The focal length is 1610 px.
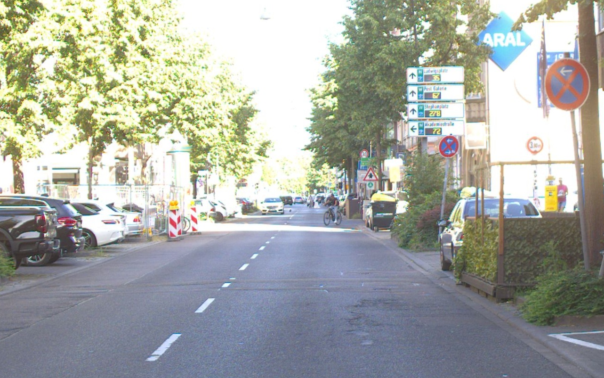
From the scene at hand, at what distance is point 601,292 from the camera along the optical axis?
17.6 m

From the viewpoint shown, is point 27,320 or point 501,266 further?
point 501,266

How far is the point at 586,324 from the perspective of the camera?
17.5m

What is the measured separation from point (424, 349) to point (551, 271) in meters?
6.09

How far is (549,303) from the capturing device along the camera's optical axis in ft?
62.0

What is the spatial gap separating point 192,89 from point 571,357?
5342 cm

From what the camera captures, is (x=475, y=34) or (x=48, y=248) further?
(x=475, y=34)

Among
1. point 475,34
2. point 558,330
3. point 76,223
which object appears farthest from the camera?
point 475,34

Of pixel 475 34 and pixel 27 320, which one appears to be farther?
pixel 475 34

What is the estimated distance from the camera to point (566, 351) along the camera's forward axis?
1545 centimetres

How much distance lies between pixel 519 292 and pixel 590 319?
4.08 meters

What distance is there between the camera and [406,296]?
24.4 metres

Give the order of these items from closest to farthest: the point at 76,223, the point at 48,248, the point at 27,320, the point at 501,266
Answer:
the point at 27,320, the point at 501,266, the point at 48,248, the point at 76,223

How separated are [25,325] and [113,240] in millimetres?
25811

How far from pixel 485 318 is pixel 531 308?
3.51ft

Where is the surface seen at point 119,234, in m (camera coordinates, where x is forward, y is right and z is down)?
(45.66, -5.14, 1.27)

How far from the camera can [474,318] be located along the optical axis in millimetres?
20103

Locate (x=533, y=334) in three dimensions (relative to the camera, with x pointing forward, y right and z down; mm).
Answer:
(17579, 2523, 1579)

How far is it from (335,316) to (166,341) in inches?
157

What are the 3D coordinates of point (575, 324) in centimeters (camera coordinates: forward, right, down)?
(1763, 299, 148)

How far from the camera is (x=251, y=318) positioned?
19696mm

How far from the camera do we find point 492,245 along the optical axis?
24354mm

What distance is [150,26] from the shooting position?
129 feet
